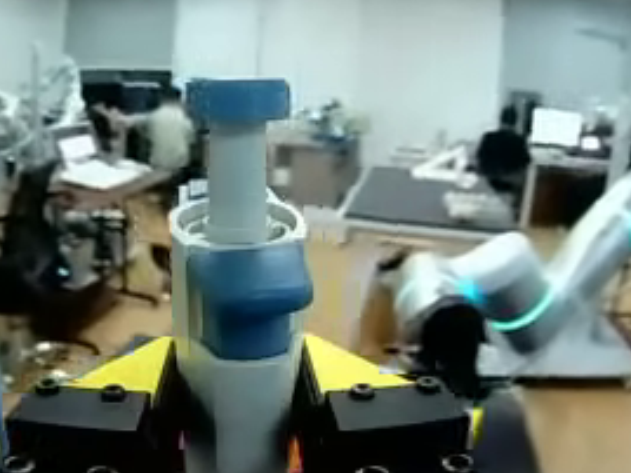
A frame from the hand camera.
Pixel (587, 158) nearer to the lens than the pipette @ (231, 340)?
nope
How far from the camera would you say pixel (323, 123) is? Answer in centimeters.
It's about 418.3 centimeters away.
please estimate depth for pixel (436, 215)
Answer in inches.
Pixel (436, 215) sits about 77.4 inches away.
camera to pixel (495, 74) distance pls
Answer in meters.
The camera is 4.881 meters from pixel (495, 74).
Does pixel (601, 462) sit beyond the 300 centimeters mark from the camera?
nope
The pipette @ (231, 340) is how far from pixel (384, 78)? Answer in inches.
About 206.0 inches apart.
